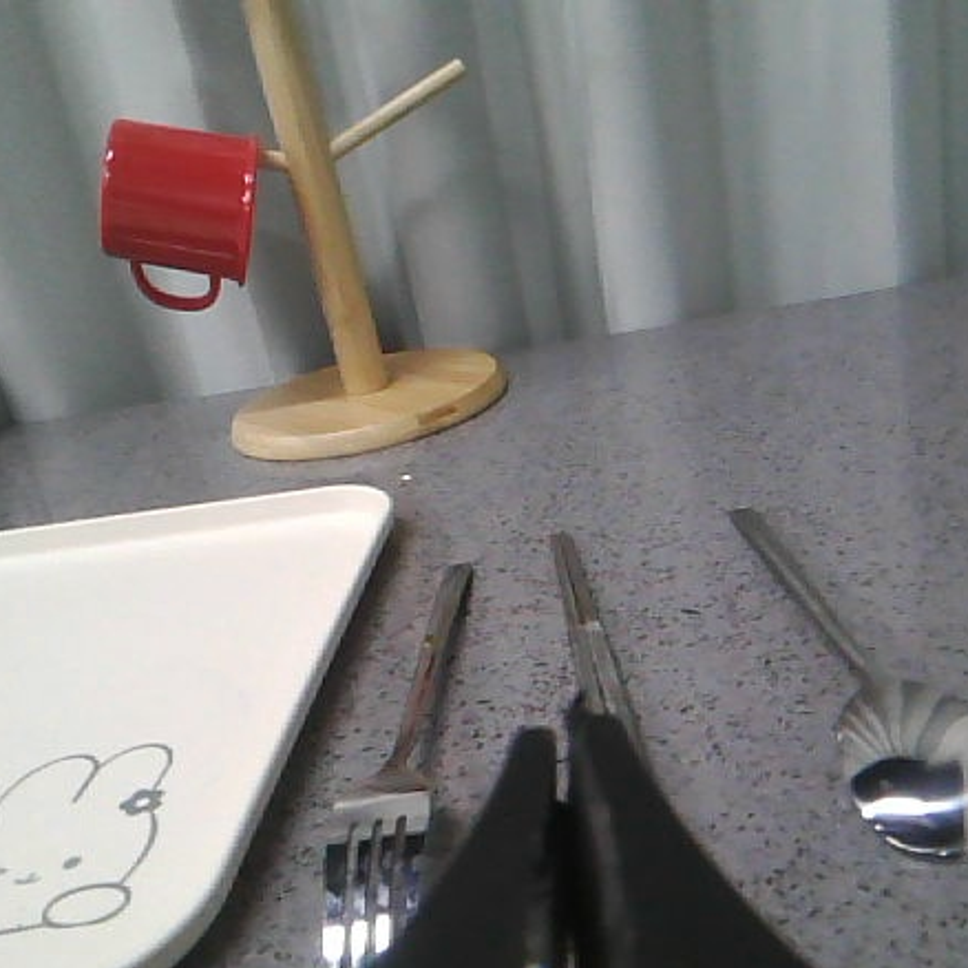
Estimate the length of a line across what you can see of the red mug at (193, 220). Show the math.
Physical size ≈ 6.7 cm
Endpoints: (103, 207), (253, 229)
Size in the image = √((253 - 103)² + (229 - 207)²) = 152 px
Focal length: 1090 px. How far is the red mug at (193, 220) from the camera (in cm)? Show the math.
Depth = focal length × physical size / size in the image = 1090 × 6.7 / 152 = 48.0 cm
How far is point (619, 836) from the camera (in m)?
0.088
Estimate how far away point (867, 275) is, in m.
0.643
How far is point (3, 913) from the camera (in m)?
0.259
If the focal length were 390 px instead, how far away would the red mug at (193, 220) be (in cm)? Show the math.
Depth = focal length × physical size / size in the image = 390 × 6.7 / 152 = 17.2 cm
